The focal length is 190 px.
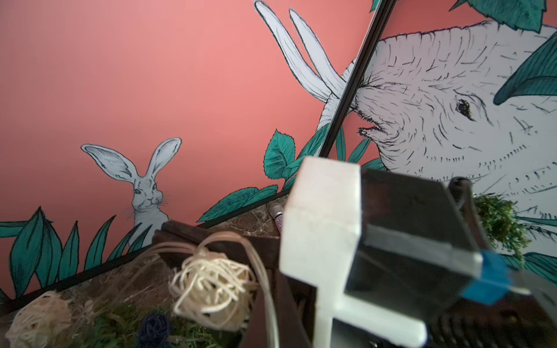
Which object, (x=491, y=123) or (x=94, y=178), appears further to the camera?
(x=491, y=123)

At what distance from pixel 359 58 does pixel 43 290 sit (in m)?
1.018

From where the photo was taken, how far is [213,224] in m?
0.625

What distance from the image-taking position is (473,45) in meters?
0.478

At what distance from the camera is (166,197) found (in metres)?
0.503

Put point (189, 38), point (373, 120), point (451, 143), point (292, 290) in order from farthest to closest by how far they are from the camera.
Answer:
point (373, 120) > point (451, 143) > point (189, 38) > point (292, 290)

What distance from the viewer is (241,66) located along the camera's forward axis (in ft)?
1.467

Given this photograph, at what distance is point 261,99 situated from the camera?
0.530 meters

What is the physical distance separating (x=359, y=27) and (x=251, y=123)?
442 mm

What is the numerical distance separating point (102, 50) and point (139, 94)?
0.075m

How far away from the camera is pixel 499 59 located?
0.451 m

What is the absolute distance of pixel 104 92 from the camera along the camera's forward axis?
12.61 inches

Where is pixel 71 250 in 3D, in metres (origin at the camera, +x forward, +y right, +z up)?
(0.418, -0.433, -0.164)

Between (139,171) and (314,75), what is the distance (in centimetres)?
52.9

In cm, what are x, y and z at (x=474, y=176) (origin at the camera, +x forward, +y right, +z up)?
(52.1, 53.7, -2.0)

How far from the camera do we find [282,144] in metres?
0.687

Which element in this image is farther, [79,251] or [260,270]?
[79,251]

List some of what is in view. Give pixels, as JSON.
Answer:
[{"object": "wire", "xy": [267, 289]}]
